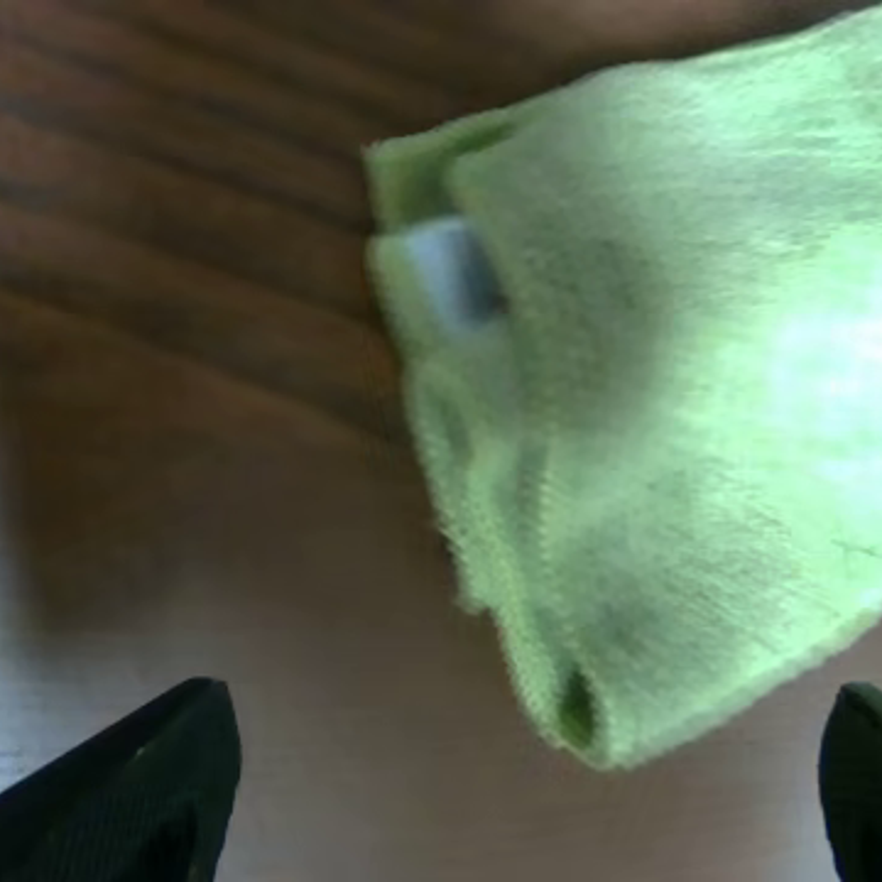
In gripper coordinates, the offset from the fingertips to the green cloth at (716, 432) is 1.4 in to the right, 0.5 in up and 2.2 in forward.
